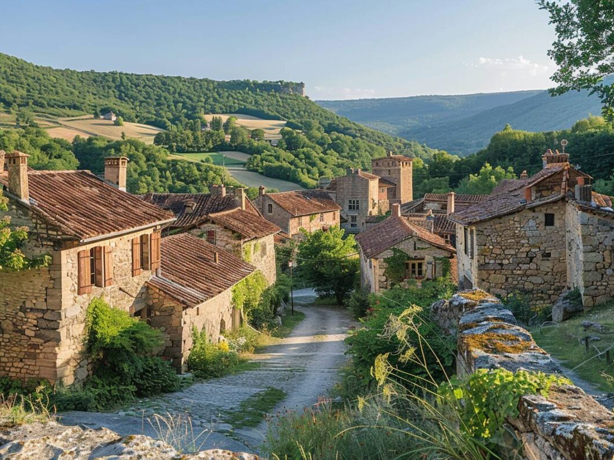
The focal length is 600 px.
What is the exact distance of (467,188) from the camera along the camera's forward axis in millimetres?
72803

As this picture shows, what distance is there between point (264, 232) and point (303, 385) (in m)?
16.4

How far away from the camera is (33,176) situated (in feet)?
52.2

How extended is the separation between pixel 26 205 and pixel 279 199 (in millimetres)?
45270

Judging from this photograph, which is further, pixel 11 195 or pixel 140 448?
pixel 11 195

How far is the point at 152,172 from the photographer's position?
78.1 m

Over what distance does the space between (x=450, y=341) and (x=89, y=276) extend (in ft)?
29.8

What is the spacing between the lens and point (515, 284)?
20.8 meters

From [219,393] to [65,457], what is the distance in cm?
1063

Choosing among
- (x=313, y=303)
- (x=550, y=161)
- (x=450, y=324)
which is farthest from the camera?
(x=313, y=303)

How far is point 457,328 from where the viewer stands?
8.58 meters

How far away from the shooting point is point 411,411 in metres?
7.70

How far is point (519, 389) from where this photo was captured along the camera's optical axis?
4.57m

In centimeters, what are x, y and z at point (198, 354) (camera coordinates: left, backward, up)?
(323, -1805, -372)

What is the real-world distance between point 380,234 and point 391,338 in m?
23.4

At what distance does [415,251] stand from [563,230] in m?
10.2

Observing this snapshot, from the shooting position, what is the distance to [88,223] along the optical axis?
14.3m

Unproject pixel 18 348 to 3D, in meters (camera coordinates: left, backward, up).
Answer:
(6.62, -13.80, -2.72)

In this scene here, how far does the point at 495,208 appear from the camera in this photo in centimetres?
2195

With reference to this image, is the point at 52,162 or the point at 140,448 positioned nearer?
the point at 140,448

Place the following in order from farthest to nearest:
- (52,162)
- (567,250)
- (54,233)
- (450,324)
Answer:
(52,162) > (567,250) > (54,233) > (450,324)

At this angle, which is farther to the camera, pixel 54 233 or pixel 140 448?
pixel 54 233

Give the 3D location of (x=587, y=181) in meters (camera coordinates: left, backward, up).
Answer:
(-9.41, -20.40, 1.63)
